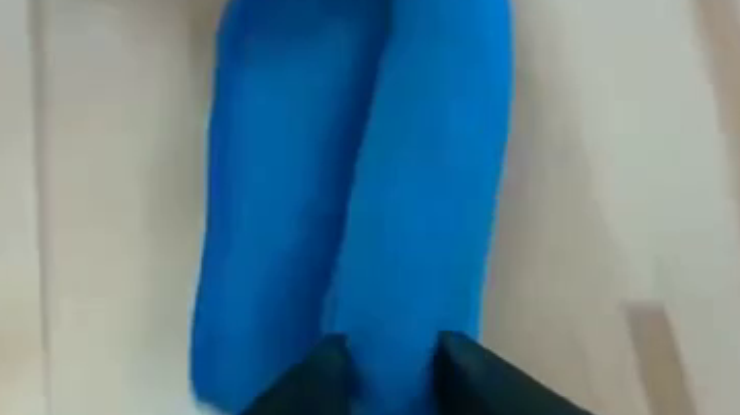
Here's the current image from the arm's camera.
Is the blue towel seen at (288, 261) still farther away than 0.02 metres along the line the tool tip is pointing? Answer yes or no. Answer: Yes.
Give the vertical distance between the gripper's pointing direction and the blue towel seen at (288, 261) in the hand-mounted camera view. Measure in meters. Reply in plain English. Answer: 0.005 metres up in the tool frame.
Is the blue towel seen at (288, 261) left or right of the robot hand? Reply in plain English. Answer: Left, I think.
